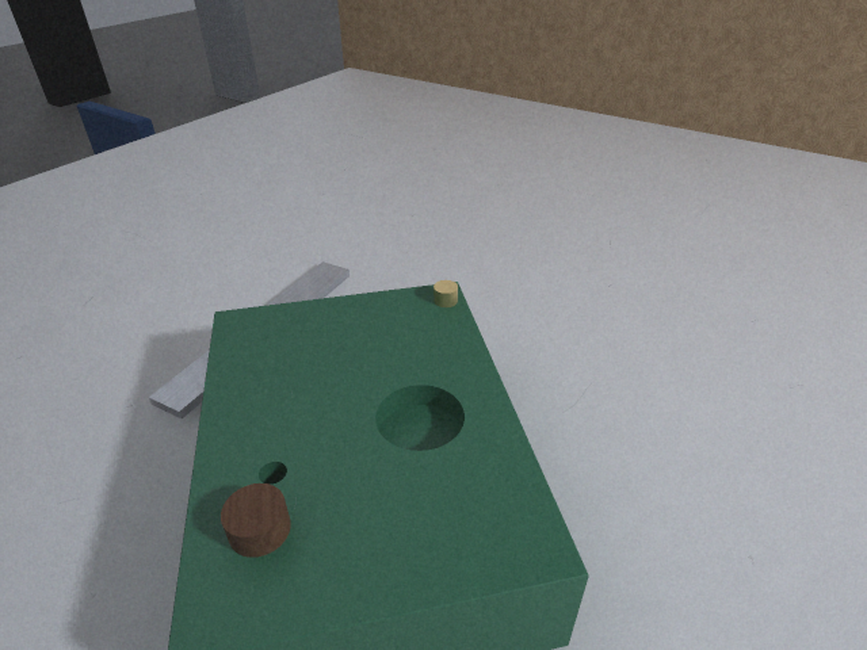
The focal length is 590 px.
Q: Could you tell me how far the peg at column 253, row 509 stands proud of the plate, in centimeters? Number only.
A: 1.4
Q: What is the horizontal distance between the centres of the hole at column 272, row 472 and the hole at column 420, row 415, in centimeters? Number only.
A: 7.1
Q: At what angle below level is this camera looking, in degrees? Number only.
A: 38
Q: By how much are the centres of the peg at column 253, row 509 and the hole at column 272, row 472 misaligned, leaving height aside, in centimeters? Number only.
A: 2.8
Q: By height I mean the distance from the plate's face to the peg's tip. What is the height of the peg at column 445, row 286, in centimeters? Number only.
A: 1.0
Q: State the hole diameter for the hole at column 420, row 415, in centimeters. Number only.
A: 4.3
